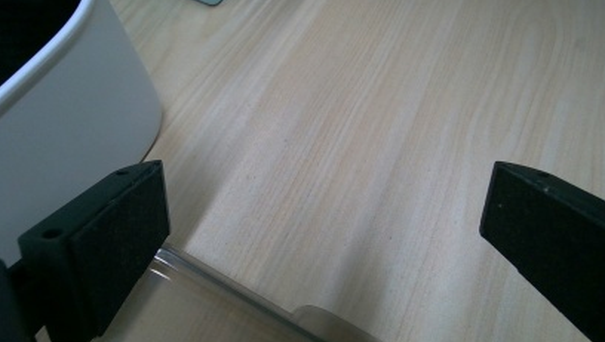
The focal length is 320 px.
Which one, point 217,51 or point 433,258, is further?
point 217,51

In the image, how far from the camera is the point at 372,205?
155 mm

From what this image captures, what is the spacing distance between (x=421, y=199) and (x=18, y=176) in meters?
0.16

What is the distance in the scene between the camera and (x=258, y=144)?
16.8cm

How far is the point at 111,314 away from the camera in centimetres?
6.3

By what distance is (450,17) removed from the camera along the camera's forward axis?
20.7 centimetres

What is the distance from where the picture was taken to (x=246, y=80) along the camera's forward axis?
184mm

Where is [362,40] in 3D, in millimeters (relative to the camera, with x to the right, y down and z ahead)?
(37, -80, 198)

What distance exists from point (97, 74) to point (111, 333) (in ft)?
0.34

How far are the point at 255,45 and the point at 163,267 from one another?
0.14 meters

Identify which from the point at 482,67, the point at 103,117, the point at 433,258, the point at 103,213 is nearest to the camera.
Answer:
the point at 103,213

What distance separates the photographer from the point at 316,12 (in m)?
0.21

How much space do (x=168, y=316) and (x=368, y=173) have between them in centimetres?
11.1

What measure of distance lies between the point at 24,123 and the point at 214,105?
0.09 meters

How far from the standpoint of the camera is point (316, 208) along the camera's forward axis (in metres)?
0.15

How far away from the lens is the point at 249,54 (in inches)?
7.56

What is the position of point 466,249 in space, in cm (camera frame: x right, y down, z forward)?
(7.5, 3.6, 14.7)

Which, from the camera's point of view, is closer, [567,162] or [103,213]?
[103,213]

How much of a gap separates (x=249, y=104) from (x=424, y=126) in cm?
9.6

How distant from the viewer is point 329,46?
7.69 inches

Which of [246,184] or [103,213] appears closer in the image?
[103,213]

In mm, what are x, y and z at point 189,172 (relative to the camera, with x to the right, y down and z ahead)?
(-57, 1, 161)

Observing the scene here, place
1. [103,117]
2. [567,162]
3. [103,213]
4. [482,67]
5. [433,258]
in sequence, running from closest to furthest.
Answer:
[103,213] → [103,117] → [433,258] → [567,162] → [482,67]
